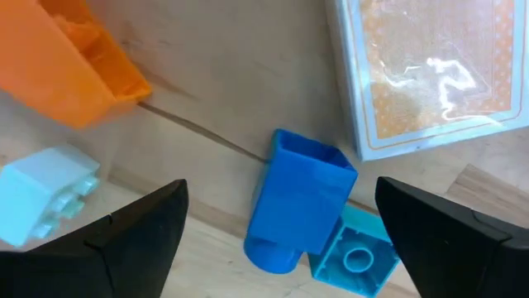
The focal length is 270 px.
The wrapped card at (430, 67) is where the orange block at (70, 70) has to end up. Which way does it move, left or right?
right
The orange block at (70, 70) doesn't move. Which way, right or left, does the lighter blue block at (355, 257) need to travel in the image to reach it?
left
